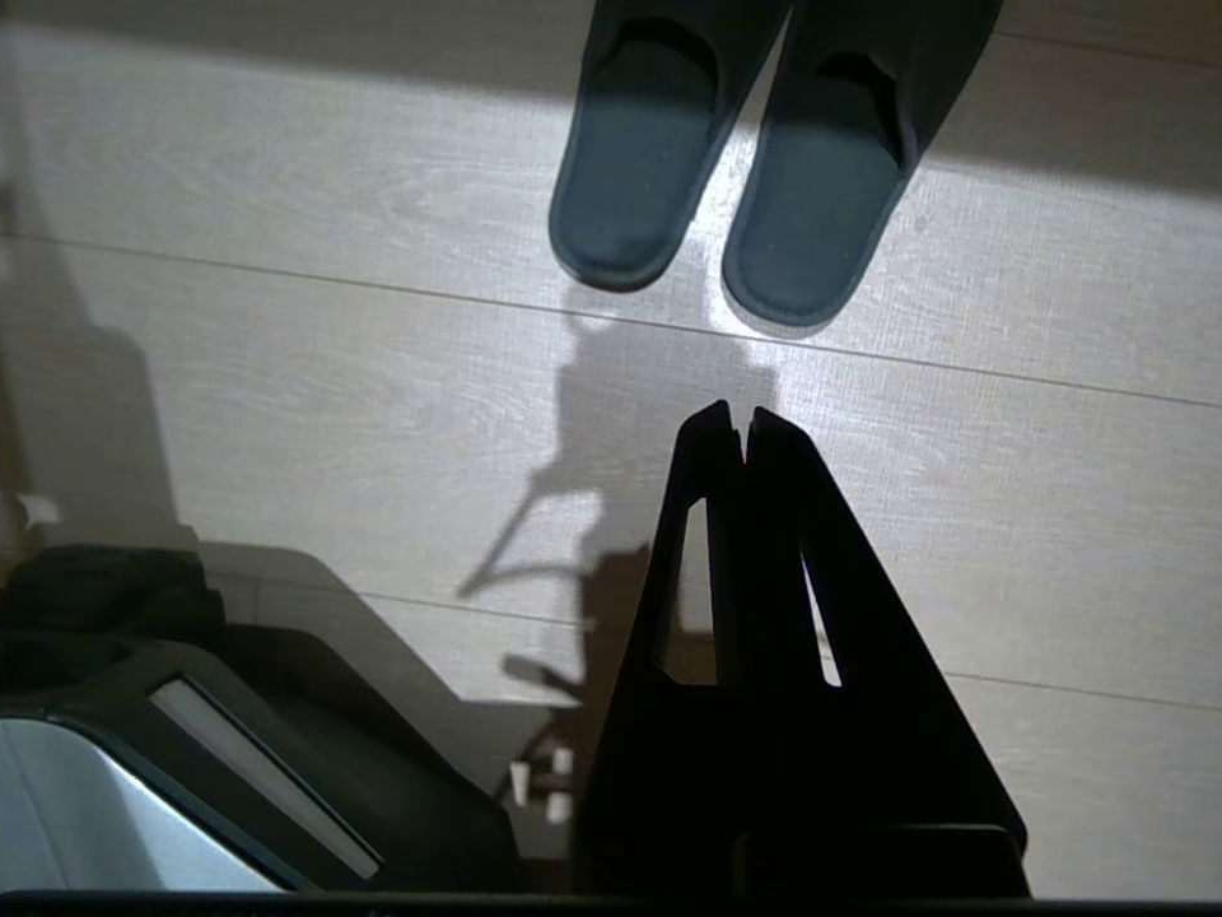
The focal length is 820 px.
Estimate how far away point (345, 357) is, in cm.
50.9
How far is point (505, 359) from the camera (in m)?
0.51
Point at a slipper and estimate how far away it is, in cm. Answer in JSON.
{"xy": [881, 55], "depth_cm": 42.7}
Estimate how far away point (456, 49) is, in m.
0.48
